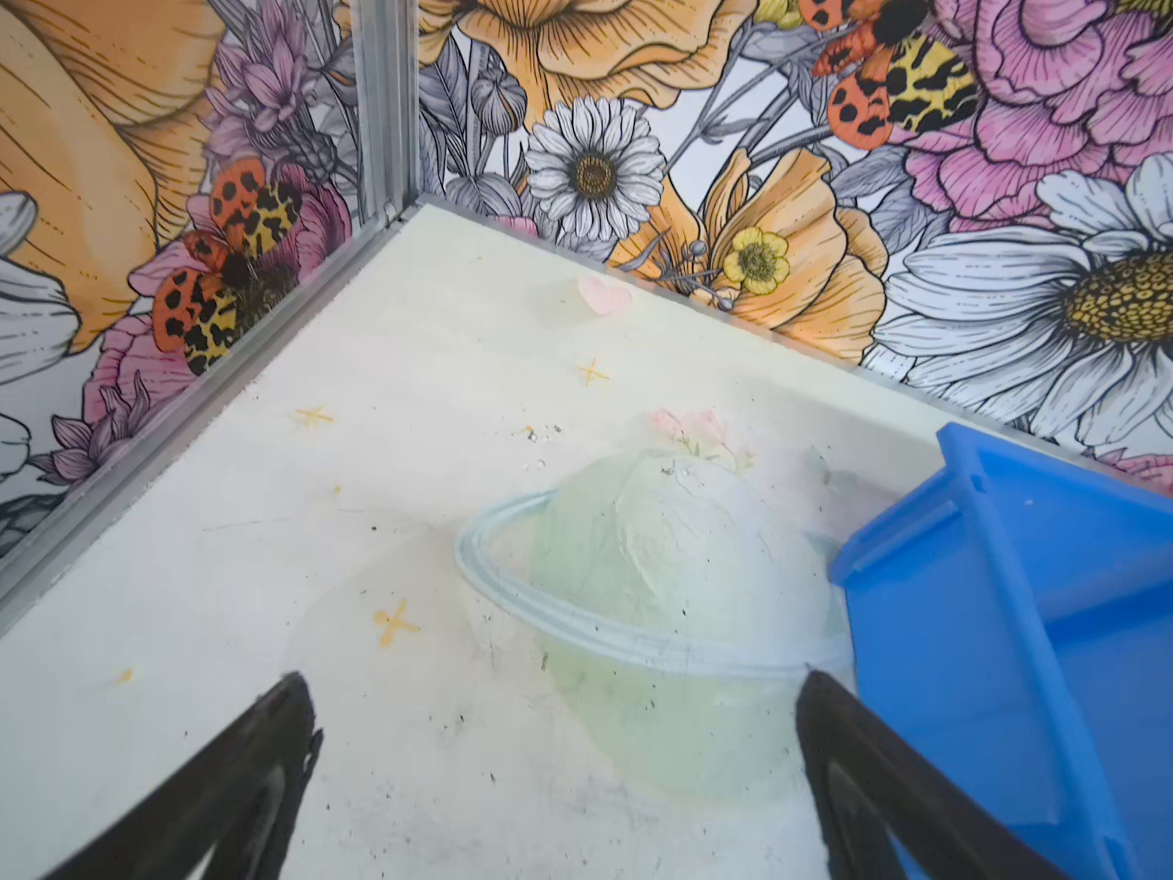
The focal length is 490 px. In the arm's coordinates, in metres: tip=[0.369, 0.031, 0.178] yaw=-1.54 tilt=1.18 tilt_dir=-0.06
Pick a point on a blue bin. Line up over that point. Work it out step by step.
Blue bin: at (1067, 609)
Spot straight below the gripper: (479, 805)
Gap right in the image: about 0.350 m
Gap up in the image: about 0.089 m
Image right, in the arm's axes = (cos(yaw), sin(yaw)) = (cos(-1.54), sin(-1.54)) = (0.031, -1.000)
Image up, in the arm's axes = (-sin(yaw), cos(yaw)) = (1.000, 0.031)
Move = gap right * image right + gap up * image up = 0.350 * (0.031, -1.000) + 0.089 * (1.000, 0.031) = (0.100, -0.347) m
New position = tip + move = (0.369, 0.031) + (0.100, -0.347) = (0.469, -0.316) m
Length of the move = sqrt(0.100^2 + (-0.347)^2) = 0.361 m
Already lined up (within 0.02 m)? 0.361 >= 0.02, so no
